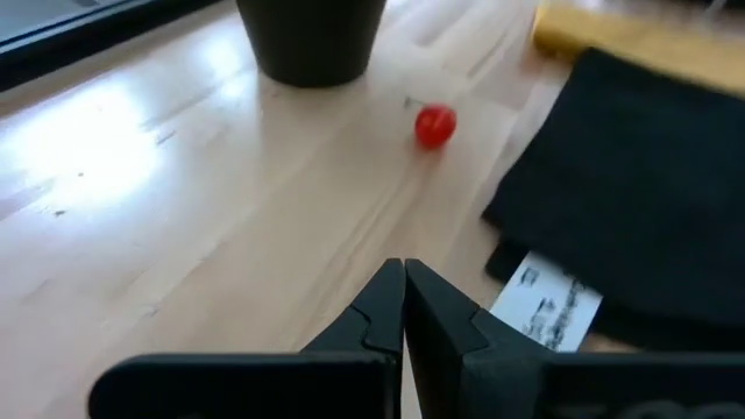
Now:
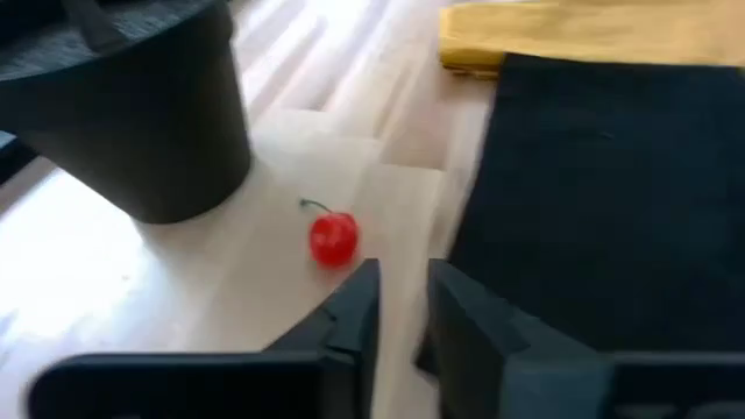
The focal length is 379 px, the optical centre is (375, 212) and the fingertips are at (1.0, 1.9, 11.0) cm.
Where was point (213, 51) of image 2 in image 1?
out of view
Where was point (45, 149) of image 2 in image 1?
out of view
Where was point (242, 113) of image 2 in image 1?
[378, 21]
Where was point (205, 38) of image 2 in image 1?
out of view
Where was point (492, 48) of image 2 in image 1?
[580, 40]
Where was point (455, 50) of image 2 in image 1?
[549, 32]
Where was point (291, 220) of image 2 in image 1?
[392, 117]
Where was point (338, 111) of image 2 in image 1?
[440, 50]
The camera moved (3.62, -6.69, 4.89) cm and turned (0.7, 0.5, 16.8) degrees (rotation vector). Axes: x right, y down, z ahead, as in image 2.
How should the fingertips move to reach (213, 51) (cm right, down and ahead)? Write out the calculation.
In image 1: out of view, so can't triangulate
Depth by eye ≈ 15.8 cm
Right of the camera = (x - centre x) × depth / focal length = (213 - 375) × 15.8 / 379 = -6.8 cm
Down from the camera = (y - centre y) × depth / focal length = (51 - 212) × 15.8 / 379 = -6.7 cm
Offset = (right, down, depth) - fingertips = (-6.8, -6.7, 15.8) - (1.0, 1.9, 11.0) = (-7.8, -8.6, 4.8) cm
Is that point where the fingertips would close? no
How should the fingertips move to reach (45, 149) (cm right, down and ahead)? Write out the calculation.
In image 1: out of view, so can't triangulate
Depth by eye ≈ 15.0 cm
Right of the camera = (x - centre x) × depth / focal length = (45 - 375) × 15.0 / 379 = -13.1 cm
Down from the camera = (y - centre y) × depth / focal length = (149 - 212) × 15.0 / 379 = -2.5 cm
Offset = (right, down, depth) - fingertips = (-13.1, -2.5, 15.0) - (1.0, 1.9, 11.0) = (-14.1, -4.4, 4.0) cm
Is that point where the fingertips would close? no
